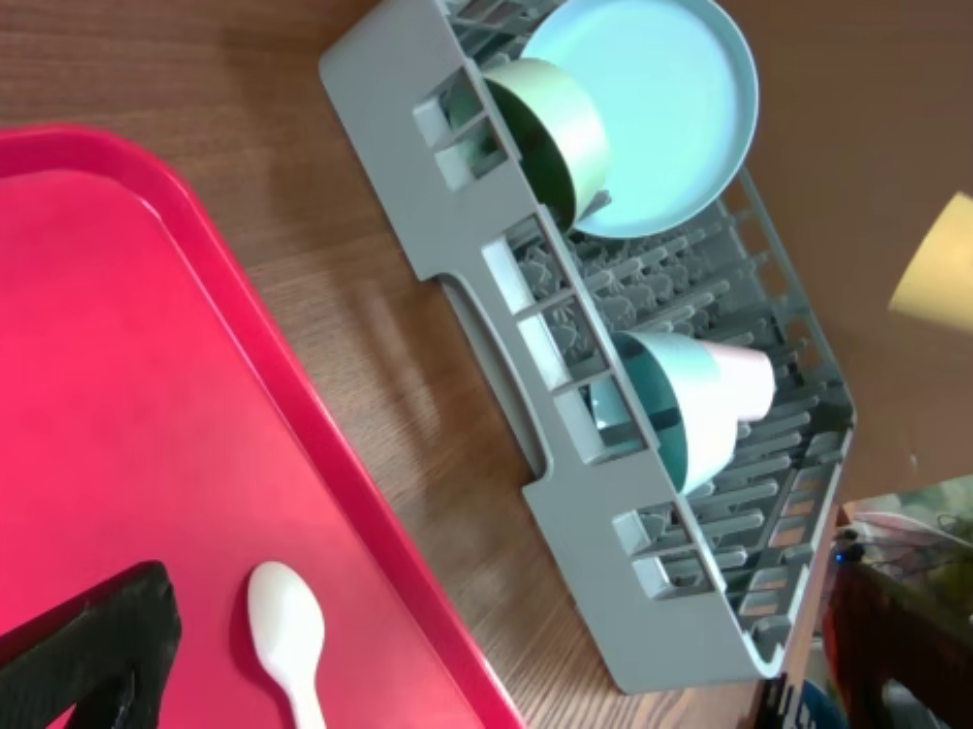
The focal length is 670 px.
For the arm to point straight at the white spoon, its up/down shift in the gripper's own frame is 15.1 cm down.
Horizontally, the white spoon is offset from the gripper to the left.
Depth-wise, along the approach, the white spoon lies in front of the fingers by 14.3 cm.
